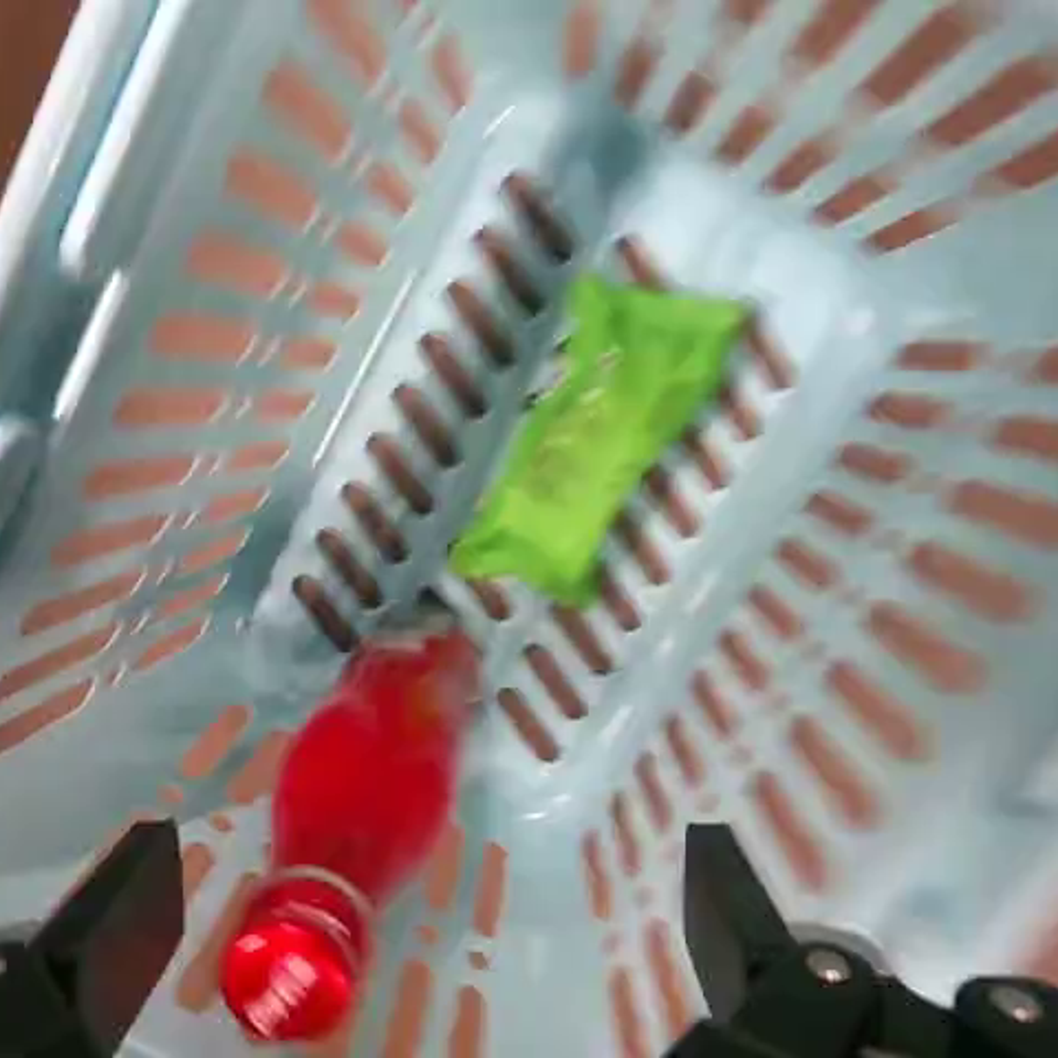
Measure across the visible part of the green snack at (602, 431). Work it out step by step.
True span ≈ 11.6 cm
Edges: (530, 587), (669, 290)
Apparent span = √((669 − 530)² + (587 − 290)²) = 328 px
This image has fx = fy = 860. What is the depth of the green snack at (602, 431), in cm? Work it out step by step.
Depth = focal length × true span ÷ apparent span = 860 × 11.6 ÷ 328 = 30.4 cm
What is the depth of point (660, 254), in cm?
31.1
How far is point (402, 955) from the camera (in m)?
0.266
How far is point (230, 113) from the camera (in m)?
0.168
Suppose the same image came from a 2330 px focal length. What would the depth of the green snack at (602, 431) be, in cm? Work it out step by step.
Depth = focal length × true span ÷ apparent span = 2330 × 11.6 ÷ 328 = 82.4 cm
